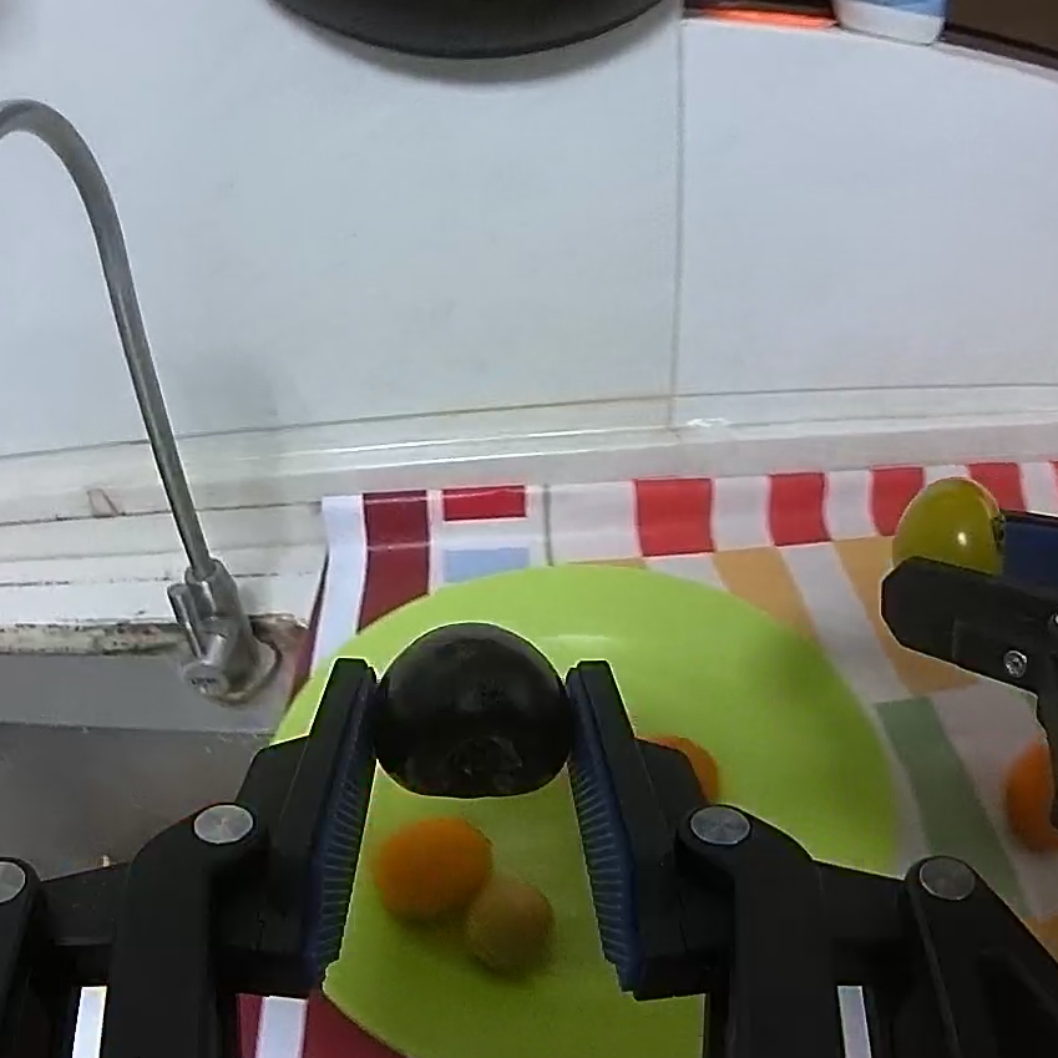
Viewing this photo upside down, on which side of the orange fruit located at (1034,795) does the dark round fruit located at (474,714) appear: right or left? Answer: Right
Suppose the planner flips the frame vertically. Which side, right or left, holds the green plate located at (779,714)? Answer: Right
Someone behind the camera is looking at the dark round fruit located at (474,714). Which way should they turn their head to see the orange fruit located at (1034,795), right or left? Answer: Right
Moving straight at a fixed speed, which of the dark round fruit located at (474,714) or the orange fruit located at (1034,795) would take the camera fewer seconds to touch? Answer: The dark round fruit
